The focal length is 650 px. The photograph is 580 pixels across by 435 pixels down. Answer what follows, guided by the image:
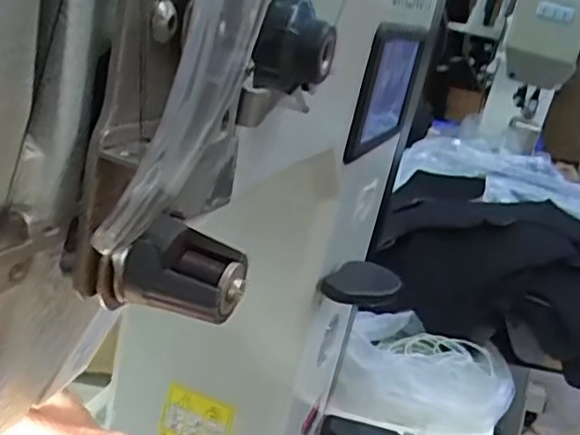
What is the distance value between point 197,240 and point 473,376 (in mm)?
533

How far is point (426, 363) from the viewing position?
24.45 inches

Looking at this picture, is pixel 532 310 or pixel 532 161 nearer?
pixel 532 310

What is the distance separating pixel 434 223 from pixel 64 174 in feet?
2.098

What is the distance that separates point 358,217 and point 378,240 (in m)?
0.279

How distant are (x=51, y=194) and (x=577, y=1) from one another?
43.54 inches

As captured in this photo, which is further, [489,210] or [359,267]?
[489,210]

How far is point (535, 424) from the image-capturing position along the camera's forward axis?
6.056 ft

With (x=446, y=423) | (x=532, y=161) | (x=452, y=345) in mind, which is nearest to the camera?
(x=446, y=423)

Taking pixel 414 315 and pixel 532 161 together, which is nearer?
pixel 414 315

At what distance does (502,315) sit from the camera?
70.7 centimetres

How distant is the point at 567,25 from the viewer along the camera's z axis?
1.050m

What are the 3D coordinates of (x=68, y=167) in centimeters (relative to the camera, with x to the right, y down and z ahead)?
(-4.7, -1.0, 14.1)

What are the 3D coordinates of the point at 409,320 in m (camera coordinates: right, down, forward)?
(0.129, 0.111, 0.700)

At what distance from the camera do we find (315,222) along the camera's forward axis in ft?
1.277

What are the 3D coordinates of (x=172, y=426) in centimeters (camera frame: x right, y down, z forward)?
(-8.1, 14.4, 45.7)

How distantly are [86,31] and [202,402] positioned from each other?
34.9 centimetres

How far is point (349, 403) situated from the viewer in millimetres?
626

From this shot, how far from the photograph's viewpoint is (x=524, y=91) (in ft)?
3.781

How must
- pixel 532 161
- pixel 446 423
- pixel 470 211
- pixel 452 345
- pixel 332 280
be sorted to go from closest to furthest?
pixel 332 280, pixel 446 423, pixel 452 345, pixel 470 211, pixel 532 161

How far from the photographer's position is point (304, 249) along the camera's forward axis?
15.74 inches

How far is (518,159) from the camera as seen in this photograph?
3.321ft

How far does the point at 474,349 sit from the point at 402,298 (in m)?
0.094
